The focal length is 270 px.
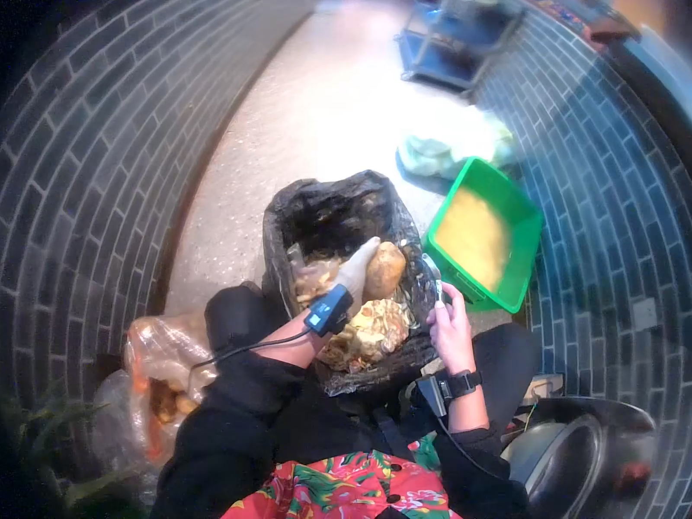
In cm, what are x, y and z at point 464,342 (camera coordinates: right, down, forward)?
(16.9, 12.2, 34.4)

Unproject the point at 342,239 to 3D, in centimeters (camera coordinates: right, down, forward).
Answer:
(-1.3, -6.5, 85.8)

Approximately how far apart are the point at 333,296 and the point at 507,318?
90.0cm

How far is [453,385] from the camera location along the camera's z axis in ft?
1.074

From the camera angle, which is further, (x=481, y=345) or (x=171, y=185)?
(x=171, y=185)

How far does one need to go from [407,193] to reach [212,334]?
100.5 centimetres

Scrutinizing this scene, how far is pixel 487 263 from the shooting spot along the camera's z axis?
0.895m

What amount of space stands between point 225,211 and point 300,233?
40.4cm

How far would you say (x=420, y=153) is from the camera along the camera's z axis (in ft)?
3.186

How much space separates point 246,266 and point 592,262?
118.8cm

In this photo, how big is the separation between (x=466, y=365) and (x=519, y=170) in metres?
1.064

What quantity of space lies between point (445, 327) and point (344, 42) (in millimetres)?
2040

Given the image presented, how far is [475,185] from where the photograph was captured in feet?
3.110

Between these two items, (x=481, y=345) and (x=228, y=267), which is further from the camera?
(x=228, y=267)

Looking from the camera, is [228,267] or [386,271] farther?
[228,267]

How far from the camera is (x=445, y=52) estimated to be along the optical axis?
1.267 meters

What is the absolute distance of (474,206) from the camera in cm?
97.6

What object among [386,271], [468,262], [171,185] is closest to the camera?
[386,271]

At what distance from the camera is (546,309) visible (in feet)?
2.603

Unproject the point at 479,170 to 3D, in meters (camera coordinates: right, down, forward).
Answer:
(0.502, -0.348, 0.888)

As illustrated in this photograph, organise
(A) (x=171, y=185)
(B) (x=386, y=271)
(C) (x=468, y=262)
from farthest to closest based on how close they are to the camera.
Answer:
(C) (x=468, y=262) > (A) (x=171, y=185) > (B) (x=386, y=271)

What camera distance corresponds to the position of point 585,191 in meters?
0.630

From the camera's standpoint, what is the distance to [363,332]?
0.733m
